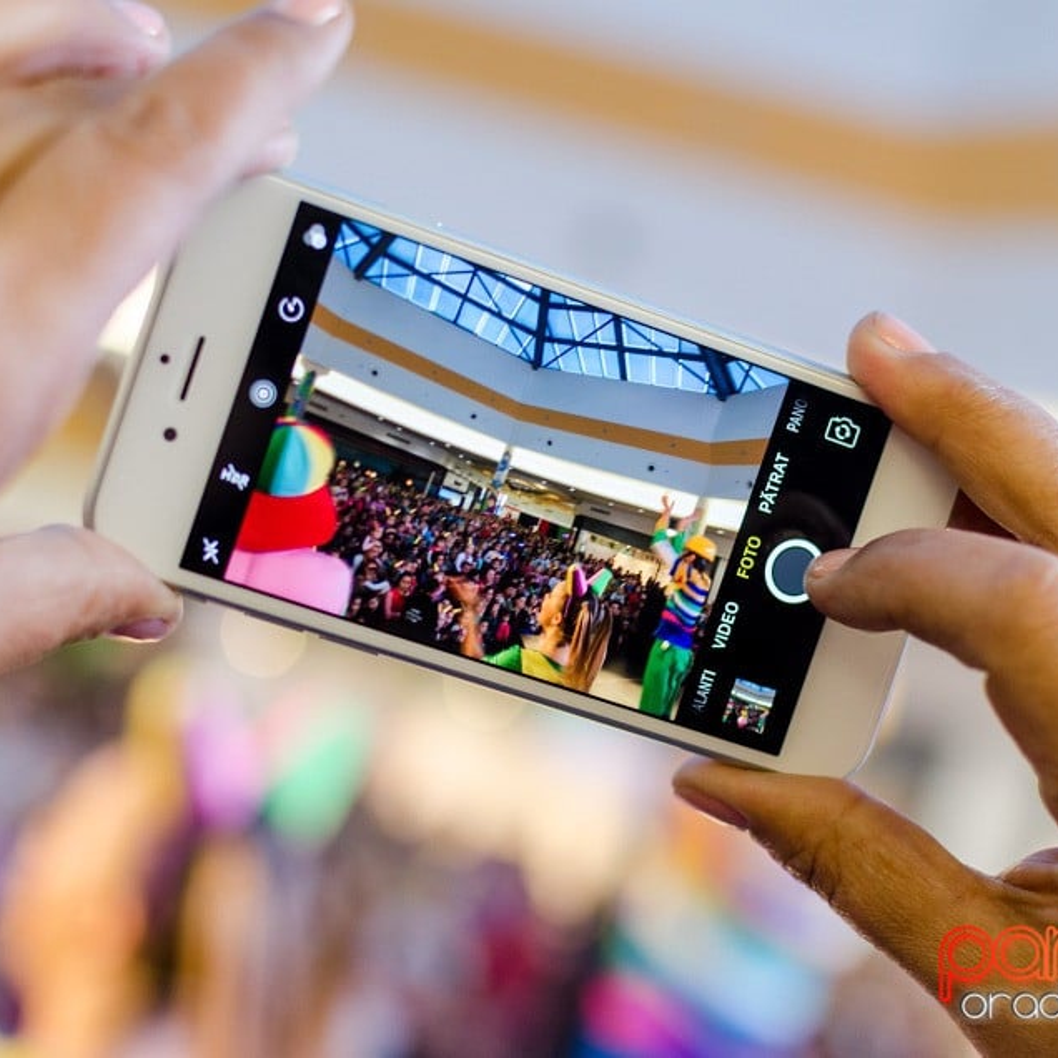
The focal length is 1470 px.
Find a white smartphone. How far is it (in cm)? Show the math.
Pixel: (504, 476)
Edges: (138, 350), (897, 636)
Size in the image = sqrt((897 - 138)**2 + (636 - 350)**2) = 811 px
Actual size ~ 13.6 cm
Depth = focal length * actual size / size in the image = 1470 * 13.6 / 811 = 24.7 cm
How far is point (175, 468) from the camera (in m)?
0.240
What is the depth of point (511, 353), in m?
0.249
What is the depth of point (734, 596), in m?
0.252
